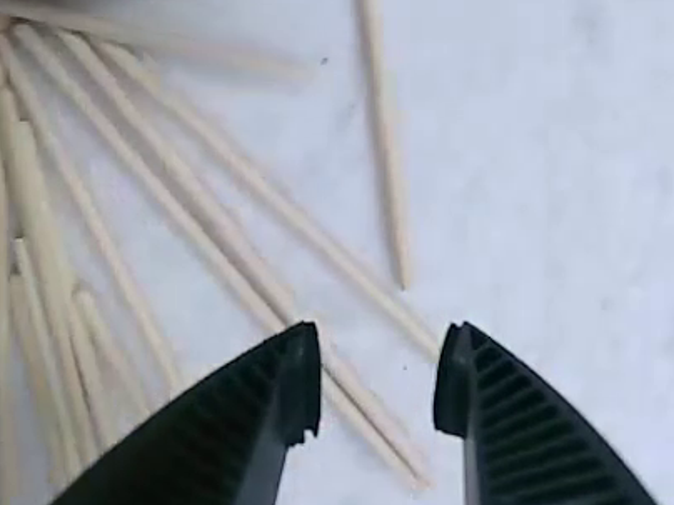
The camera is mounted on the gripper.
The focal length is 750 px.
What is the distance between the camera and the chopsticks at (x=45, y=227) (millimetres)? Tell me briefly.
Answer:
Somewhere near 238 millimetres.
What is the distance between the camera and the point at (x=659, y=149) (millimetres)? Tell me briefly.
Answer:
Somewhere near 231 millimetres.
What is the distance between the camera and the point at (x=189, y=39) (millimetres)? Tell me briefly.
Answer:
Somewhere near 230 millimetres.
What is the distance between the camera and the point at (x=346, y=109) (millimetres)? Tell me briefly.
Answer:
Somewhere near 232 millimetres.
What is the distance between the camera and the point at (x=513, y=319) (millimetres)? Tell me briefly.
Answer:
Somewhere near 240 millimetres.
What is the distance between the camera and the point at (x=464, y=45) (millimetres)? Tell me briefly.
Answer:
Somewhere near 229 millimetres.
What's the distance between the chopsticks at (x=45, y=227) and the point at (x=573, y=2) (millimetres)? Tell me briefly.
Answer:
I'd say 176 millimetres.
